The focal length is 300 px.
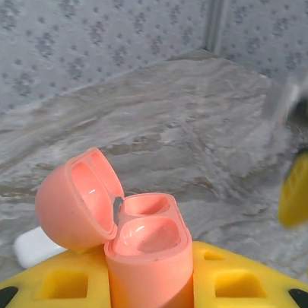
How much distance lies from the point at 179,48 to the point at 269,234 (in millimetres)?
602

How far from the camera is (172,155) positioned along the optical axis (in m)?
0.486

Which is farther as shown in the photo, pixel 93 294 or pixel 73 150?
pixel 73 150

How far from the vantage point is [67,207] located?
0.225ft

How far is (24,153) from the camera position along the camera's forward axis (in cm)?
46.6

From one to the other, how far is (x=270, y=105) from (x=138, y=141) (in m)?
0.338

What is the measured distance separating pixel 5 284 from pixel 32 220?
336mm

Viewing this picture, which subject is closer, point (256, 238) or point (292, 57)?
point (256, 238)

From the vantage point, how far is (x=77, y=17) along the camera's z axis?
569 mm

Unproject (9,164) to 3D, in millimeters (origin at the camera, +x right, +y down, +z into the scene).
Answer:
(-220, 16, 444)

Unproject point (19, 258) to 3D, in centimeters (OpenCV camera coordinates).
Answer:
(-14.8, 11.4, 32.4)

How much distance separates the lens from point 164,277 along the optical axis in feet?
0.202

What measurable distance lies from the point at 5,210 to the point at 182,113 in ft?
1.154

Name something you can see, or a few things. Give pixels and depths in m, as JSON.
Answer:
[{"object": "orange-red case", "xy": [148, 267], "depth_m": 0.060}]

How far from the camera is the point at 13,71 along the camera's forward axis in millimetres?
535

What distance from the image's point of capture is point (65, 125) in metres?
0.527

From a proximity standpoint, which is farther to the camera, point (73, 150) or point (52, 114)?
point (52, 114)

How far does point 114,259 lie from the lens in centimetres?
6.4
